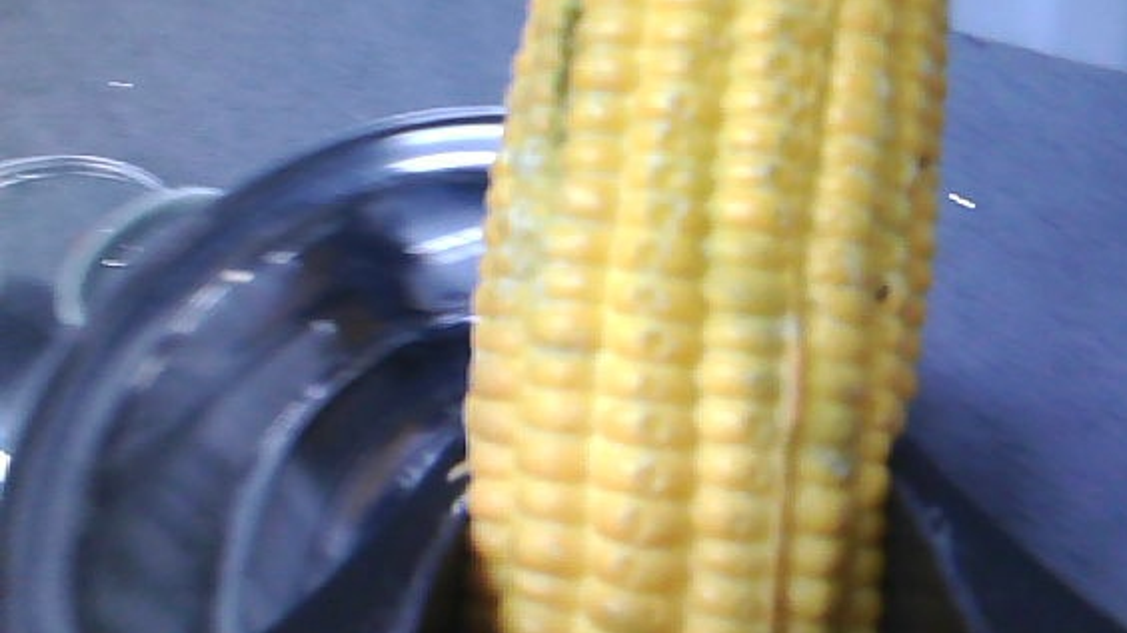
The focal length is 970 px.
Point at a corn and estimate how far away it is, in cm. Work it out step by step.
Location: (700, 300)
Edges: (488, 230), (928, 268)
Size in the image = √((928 - 488)² + (268 - 230)²) = 442 px
Real size ≈ 4.0 cm
Distance = focal length · real size / size in the image = 970 · 4.0 / 442 = 8.8 cm
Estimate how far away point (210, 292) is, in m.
0.322
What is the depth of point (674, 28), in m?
0.083
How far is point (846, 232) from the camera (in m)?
0.082
